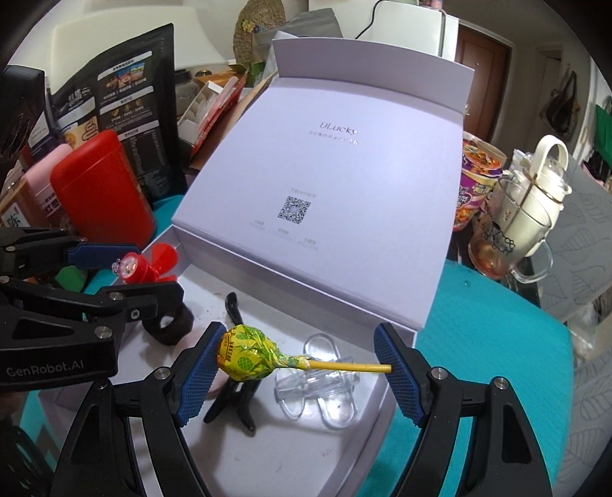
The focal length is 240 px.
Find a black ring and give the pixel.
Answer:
(172, 325)

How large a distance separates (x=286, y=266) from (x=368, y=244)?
0.056 metres

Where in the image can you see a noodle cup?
(478, 180)

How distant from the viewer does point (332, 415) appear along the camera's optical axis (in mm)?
143

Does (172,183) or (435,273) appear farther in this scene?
(172,183)

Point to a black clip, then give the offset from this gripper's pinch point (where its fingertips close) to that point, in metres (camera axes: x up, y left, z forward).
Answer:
(237, 398), offset (-0.060, 0.045, 0.012)

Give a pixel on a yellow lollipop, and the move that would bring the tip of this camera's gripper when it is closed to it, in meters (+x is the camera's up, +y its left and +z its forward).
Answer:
(249, 358), offset (-0.004, 0.023, -0.038)

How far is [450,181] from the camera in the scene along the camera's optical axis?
148 millimetres

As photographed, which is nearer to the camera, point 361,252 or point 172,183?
point 361,252

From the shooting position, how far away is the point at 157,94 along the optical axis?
0.634 feet

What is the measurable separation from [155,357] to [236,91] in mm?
320

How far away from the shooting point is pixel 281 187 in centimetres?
17.4

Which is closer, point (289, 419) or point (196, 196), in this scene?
point (289, 419)

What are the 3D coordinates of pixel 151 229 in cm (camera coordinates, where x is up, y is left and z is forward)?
(3.9, 18.9, 25.4)

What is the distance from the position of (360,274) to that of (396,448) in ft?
0.447

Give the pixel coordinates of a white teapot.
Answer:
(547, 187)

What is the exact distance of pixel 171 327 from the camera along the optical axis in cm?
15.9

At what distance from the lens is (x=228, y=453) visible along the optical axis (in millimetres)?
121

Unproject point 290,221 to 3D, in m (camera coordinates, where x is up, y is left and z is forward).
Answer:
(0.028, 0.007, 0.164)

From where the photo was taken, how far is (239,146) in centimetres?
19.8

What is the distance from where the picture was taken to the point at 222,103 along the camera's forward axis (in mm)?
245
